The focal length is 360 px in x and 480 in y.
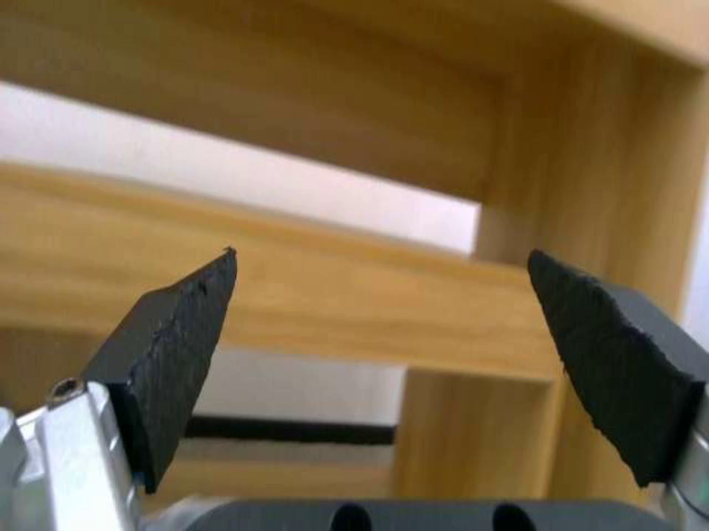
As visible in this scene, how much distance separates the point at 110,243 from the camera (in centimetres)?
29.7

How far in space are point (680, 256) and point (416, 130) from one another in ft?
1.28

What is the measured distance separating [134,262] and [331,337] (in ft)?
0.59

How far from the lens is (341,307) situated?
35.4 centimetres

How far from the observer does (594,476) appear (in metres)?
0.47

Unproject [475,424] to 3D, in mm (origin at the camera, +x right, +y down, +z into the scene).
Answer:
(191, 192, 569)

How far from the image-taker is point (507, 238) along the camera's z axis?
0.65 meters

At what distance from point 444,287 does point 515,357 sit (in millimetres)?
115

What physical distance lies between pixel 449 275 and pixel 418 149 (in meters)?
0.31

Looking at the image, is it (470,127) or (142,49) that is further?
(470,127)

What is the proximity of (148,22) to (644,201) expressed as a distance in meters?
0.69

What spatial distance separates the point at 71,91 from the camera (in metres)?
0.51

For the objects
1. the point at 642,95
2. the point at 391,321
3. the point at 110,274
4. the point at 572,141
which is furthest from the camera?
the point at 572,141

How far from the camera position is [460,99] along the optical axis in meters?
0.65

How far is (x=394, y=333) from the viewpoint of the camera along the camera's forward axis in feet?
1.22

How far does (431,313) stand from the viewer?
0.38 m

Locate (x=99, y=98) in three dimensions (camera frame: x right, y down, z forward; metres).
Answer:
(-0.370, -0.180, 0.516)

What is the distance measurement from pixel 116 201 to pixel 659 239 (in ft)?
1.92

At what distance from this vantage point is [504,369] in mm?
411

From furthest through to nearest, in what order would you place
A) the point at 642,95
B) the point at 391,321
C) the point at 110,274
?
the point at 642,95 > the point at 391,321 > the point at 110,274

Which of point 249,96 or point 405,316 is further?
point 249,96

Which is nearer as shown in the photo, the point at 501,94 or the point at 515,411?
the point at 515,411

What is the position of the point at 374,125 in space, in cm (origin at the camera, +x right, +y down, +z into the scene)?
(3.4, -17.9, 61.8)
